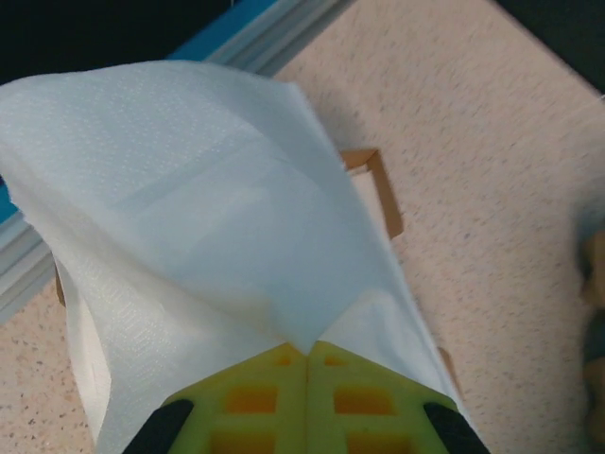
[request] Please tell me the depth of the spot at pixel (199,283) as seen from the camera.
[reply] 13.4 cm
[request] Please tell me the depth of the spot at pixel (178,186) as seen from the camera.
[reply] 14.6 cm
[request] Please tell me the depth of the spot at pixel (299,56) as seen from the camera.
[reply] 33.2 cm
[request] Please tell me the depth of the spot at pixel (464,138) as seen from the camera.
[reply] 34.8 cm
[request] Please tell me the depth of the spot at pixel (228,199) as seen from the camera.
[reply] 15.1 cm
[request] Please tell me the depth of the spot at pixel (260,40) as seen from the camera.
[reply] 34.4 cm
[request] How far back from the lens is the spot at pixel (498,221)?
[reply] 33.4 cm
